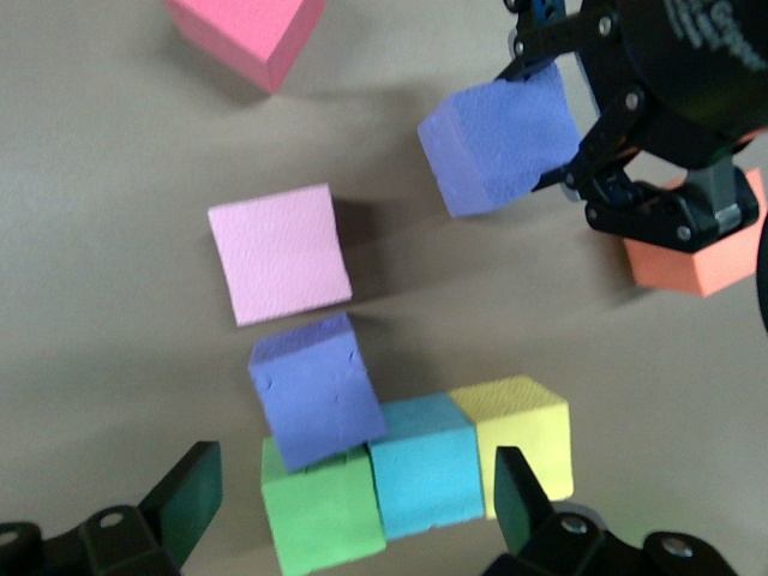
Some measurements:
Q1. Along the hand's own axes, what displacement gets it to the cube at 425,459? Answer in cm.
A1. Right: 3.2 cm, down: 4.1 cm, forward: 9.8 cm.

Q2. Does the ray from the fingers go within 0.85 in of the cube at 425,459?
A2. No.

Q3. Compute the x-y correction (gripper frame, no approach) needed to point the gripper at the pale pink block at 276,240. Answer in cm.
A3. Left: 4.5 cm, up: 8.2 cm.

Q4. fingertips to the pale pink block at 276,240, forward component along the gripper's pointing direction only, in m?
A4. 0.075 m.

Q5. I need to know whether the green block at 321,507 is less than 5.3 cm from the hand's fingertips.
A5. No.

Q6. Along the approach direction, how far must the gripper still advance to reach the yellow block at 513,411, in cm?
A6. 11.3 cm.

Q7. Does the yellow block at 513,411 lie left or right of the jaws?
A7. Right.

